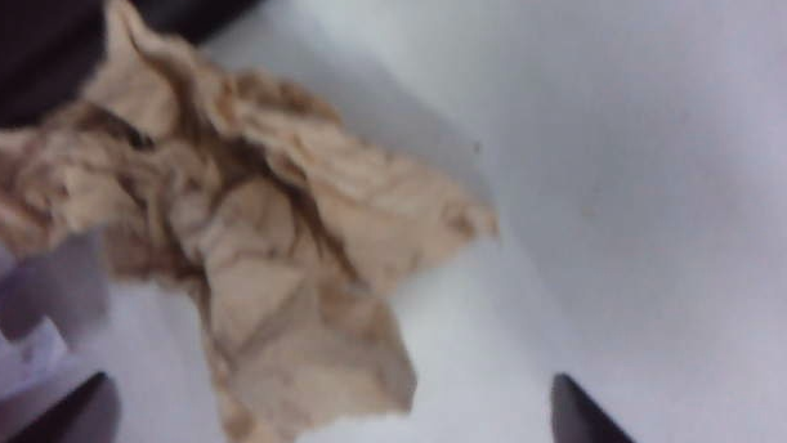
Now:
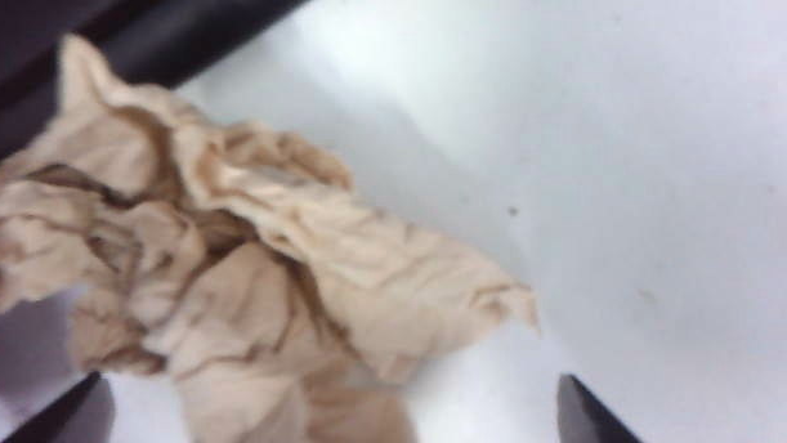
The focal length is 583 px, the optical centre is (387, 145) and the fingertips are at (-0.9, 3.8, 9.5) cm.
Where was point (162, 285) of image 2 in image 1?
[196, 199]
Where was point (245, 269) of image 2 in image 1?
[258, 193]
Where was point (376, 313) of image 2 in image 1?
[366, 226]
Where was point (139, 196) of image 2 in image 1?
[165, 138]
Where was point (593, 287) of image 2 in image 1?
[543, 207]
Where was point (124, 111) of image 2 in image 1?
[155, 61]
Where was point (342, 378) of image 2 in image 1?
[340, 286]
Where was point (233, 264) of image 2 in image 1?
[249, 189]
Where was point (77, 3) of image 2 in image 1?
out of view
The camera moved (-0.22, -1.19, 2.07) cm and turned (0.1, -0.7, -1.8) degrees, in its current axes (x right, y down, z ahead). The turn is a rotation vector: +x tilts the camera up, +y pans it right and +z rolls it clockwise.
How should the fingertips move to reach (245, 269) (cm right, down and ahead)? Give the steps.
In image 1: (258, 193)
Lens distortion: small
Without the rotation = (258, 193) rotated by (-0.1, 0.7, 1.8) degrees = (264, 190)
Parallax in y = 190 - 269 = -79 px
Pixels from centre = 190 - 145 = 45 px
Depth = (focal length * move down - pixels from centre * move ahead) / parallax = (583 * (-1.19) - 45 * 2.07) / (-79) = (-693.77 - 93.15) / (-79) = -786.92 / (-79) = 10.0 cm
Right of the camera = (x - centre x) * depth / focal length = (245 - 387) * 10.0 / 583 = -2.4 cm
Down from the camera = (y - centre y) * depth / focal length = (269 - 145) * 10.0 / 583 = 2.1 cm
Offset = (right, down, depth) - fingertips = (-2.4, 2.1, 10.0) - (-0.9, 3.8, 9.5) = (-1.5, -1.7, 0.5) cm
Would the fingertips close on that exact spot? maybe
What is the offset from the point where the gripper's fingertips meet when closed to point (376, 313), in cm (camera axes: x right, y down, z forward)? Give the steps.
In image 1: (366, 226)
Lens distortion: small
Without the rotation = (366, 226) rotated by (-0.1, 0.7, 1.8) degrees = (371, 226)
Parallax in y = 226 - 313 = -87 px
Pixels from centre = 226 - 145 = 81 px
Depth = (focal length * move down - pixels from centre * move ahead) / parallax = (583 * (-1.19) - 81 * 2.07) / (-87) = (-693.77 - 167.67) / (-87) = -861.44 / (-87) = 9.9 cm
Right of the camera = (x - centre x) * depth / focal length = (376 - 387) * 9.9 / 583 = -0.2 cm
Down from the camera = (y - centre y) * depth / focal length = (313 - 145) * 9.9 / 583 = 2.9 cm
Offset = (right, down, depth) - fingertips = (-0.2, 2.9, 9.9) - (-0.9, 3.8, 9.5) = (0.7, -0.9, 0.4) cm
Would the fingertips close on that exact spot? maybe
